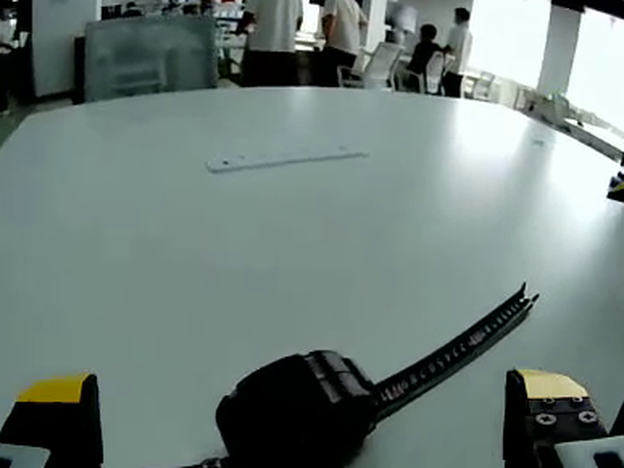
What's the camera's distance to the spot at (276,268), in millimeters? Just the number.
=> 325
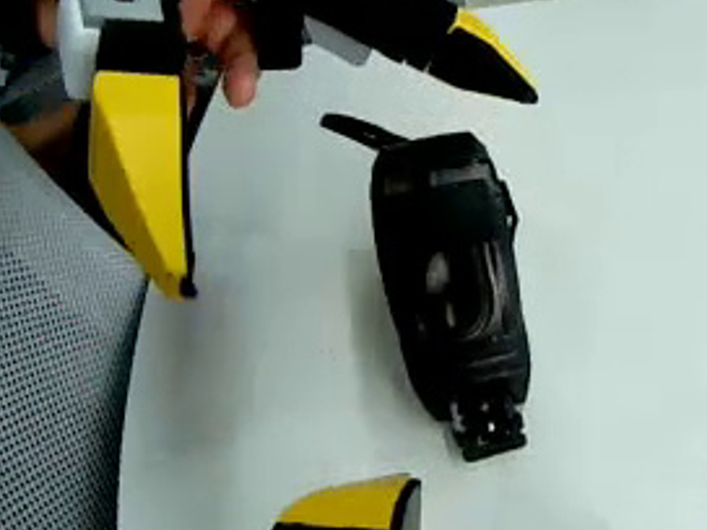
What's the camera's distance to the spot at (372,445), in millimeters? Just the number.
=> 208
